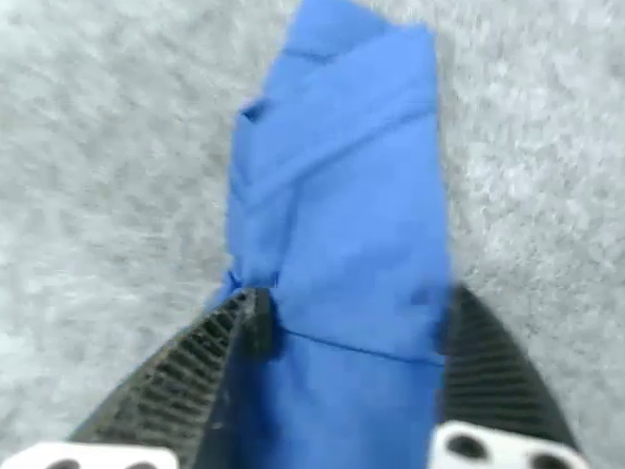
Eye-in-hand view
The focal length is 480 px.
Input: How far into the scene is point <140, 314>, counting from the camera? A rough figure will do. Don't use digits.
Output: six inches
Input: how far apart point <148, 21> and point <341, 323>
A rough figure will do. Don't use digits.
Output: four inches
Input: Which is at less depth: point <148, 21> or point <257, 398>?
Output: point <257, 398>
Input: I need the actual distance from point <257, 398> to point <140, 314>, not the on-screen one. A rough figure will do. Don't use digits.
Output: two inches
Input: please estimate depth for point <553, 100>
A rough figure will do. Don't use digits.
Output: five inches
Input: i need the depth for point <283, 311>
A rough figure will do. Don't use digits.
Output: five inches
Input: Please tell me whether point <138, 74> or point <341, 323> is farther from the camera.
Output: point <138, 74>
